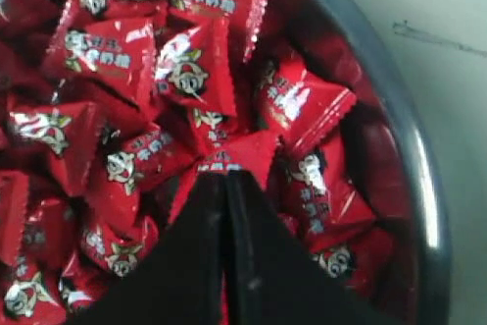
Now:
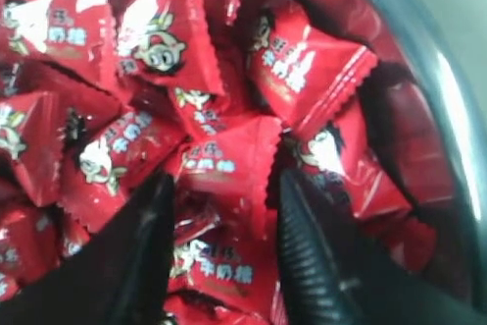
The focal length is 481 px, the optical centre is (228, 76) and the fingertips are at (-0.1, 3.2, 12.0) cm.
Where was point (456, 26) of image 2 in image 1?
[417, 83]
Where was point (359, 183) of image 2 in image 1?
[337, 197]
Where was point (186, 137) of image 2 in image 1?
[197, 155]
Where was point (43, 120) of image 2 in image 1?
[85, 125]
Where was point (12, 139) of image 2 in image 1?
[58, 137]
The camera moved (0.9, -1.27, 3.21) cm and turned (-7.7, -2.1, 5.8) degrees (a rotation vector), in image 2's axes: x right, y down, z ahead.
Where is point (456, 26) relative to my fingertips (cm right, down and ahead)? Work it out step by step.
Match in image 1: (417, 83)
Lens distortion: small
With the camera's turn undone = (417, 83) rotated by (7.7, 2.1, -5.8) degrees = (436, -3)
Parallax in y = -3 - 26 = -29 px
Pixels from centre = -3 - 76 = -79 px
Depth = (focal length * move down - pixels from centre * move ahead) / parallax = (481 * (-1.27) - (-79) * 3.21) / (-29) = (-610.87 - (-253.59)) / (-29) = -357.28 / (-29) = 12.3 cm
Right of the camera = (x - centre x) * depth / focal length = (456 - 228) * 12.3 / 481 = 5.8 cm
Down from the camera = (y - centre y) * depth / focal length = (26 - 76) * 12.3 / 481 = -1.3 cm
From the fingertips = (right, down, depth) - fingertips = (5.8, -1.3, 12.3) - (-0.1, 3.2, 12.0) = (5.9, -4.5, 0.3) cm
Between the fingers? no
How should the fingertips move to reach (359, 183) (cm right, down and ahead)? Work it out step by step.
Match in image 1: (337, 197)
Lens distortion: small
With the camera's turn undone = (337, 197) rotated by (7.7, 2.1, -5.8) degrees = (361, 119)
Parallax in y = 119 - 183 = -64 px
Pixels from centre = 119 - 76 = 43 px
Depth = (focal length * move down - pixels from centre * move ahead) / parallax = (481 * (-1.27) - 43 * 3.21) / (-64) = (-610.87 - 138.03) / (-64) = -748.9 / (-64) = 11.7 cm
Right of the camera = (x - centre x) * depth / focal length = (359 - 228) * 11.7 / 481 = 3.2 cm
Down from the camera = (y - centre y) * depth / focal length = (183 - 76) * 11.7 / 481 = 2.6 cm
From the fingertips = (right, down, depth) - fingertips = (3.2, 2.6, 11.7) - (-0.1, 3.2, 12.0) = (3.3, -0.6, -0.3) cm
Between the fingers? maybe
